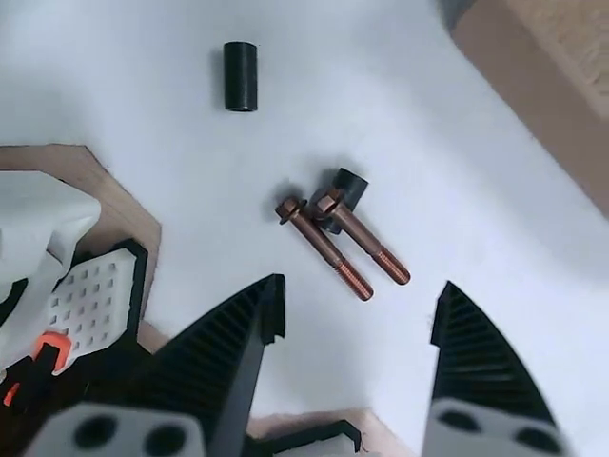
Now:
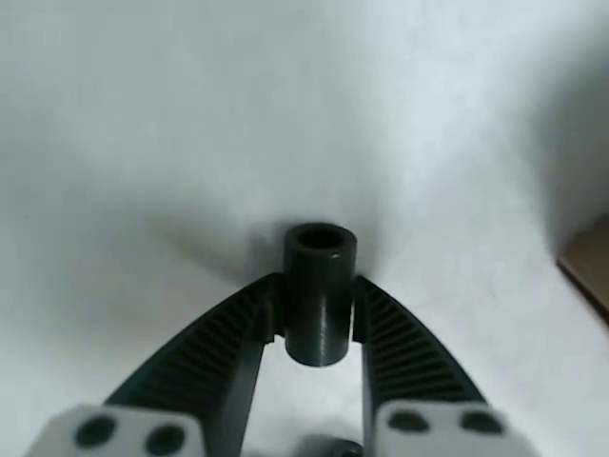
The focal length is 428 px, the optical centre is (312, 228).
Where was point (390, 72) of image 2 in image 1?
out of view
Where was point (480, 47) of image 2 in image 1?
out of view
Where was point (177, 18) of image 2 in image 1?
out of view
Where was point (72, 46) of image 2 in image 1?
out of view
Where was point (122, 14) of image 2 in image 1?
out of view
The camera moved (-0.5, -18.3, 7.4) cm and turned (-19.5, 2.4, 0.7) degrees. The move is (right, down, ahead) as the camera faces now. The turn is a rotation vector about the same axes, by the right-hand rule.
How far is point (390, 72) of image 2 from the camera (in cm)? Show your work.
In image 1: out of view, so can't triangulate
Estimated depth ≈ 11.3 cm
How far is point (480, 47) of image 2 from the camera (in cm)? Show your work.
In image 1: out of view, so can't triangulate
Estimated depth ≈ 11.0 cm
